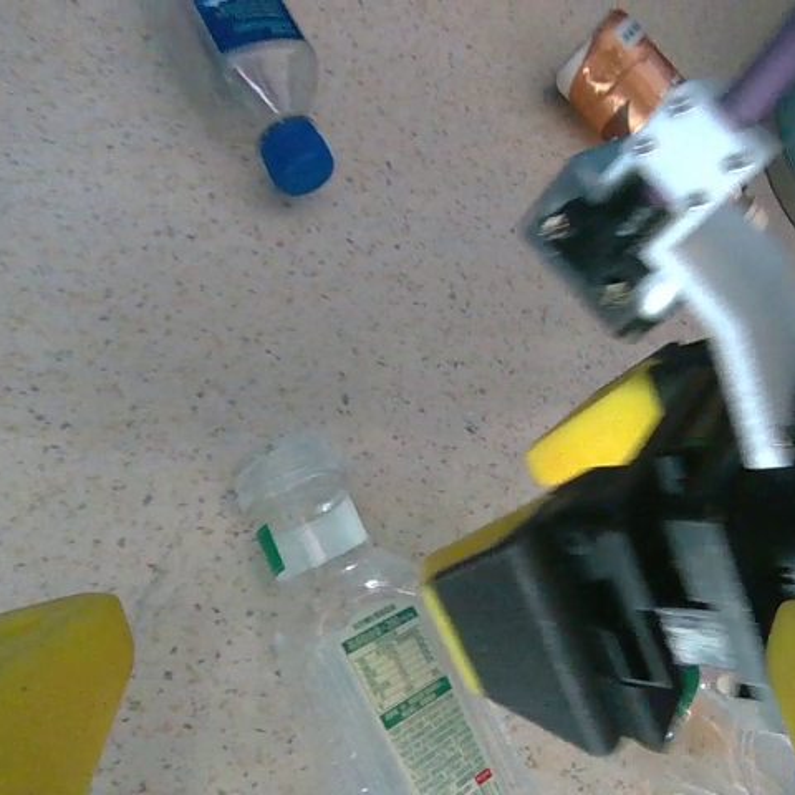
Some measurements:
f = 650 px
Prompt: how far is the hand from the blue-labelled bottle at (255, 40) at the finger tips
Response: 28.4 cm

